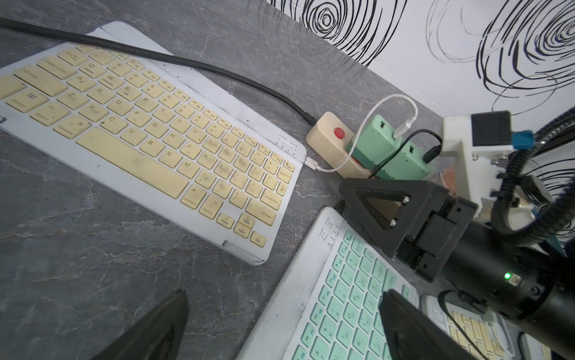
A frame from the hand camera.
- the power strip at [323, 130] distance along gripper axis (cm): 18.8
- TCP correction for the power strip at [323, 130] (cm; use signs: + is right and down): (+4.7, -2.8)
